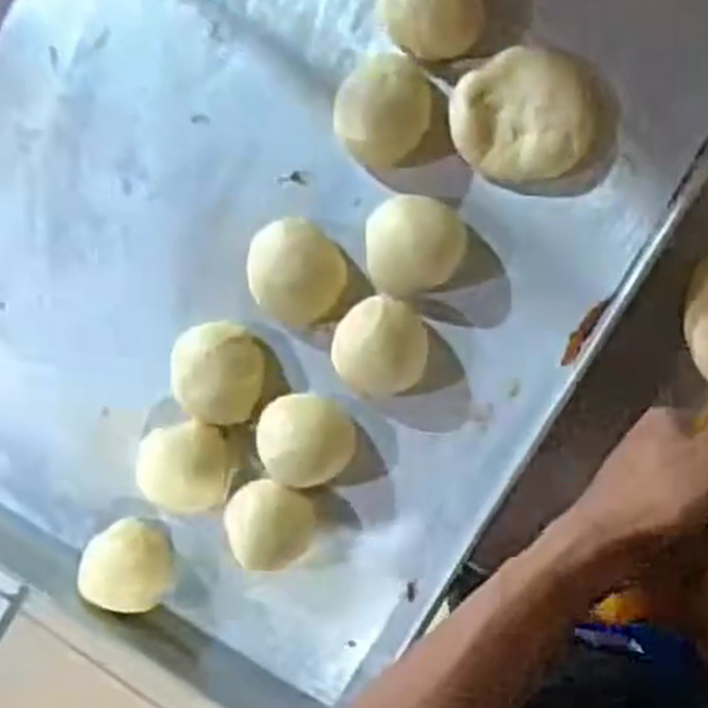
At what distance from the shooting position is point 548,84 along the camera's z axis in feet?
1.76

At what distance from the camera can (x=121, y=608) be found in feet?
1.95

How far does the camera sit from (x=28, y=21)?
2.062 ft

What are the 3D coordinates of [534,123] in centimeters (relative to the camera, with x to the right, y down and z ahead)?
(10.0, -12.5, 54.0)

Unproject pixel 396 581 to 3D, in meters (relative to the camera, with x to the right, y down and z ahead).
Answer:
(0.026, 0.138, 0.571)

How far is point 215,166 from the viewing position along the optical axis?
602mm

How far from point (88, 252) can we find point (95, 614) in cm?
22.0

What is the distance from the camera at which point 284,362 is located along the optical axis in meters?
0.59

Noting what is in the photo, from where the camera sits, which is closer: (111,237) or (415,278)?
(415,278)

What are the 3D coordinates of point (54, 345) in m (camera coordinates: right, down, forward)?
(-0.183, -0.003, 0.623)

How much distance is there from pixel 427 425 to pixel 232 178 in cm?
18.7

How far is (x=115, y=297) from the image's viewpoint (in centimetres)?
61.1

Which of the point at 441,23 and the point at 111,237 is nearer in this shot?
the point at 441,23

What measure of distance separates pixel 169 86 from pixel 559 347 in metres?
0.28

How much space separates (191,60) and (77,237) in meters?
0.12

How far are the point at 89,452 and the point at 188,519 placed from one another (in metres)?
0.07

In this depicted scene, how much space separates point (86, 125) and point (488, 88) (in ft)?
0.80

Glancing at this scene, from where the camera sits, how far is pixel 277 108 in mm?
595

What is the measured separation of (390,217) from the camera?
0.55m

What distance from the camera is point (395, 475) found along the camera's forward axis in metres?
0.57
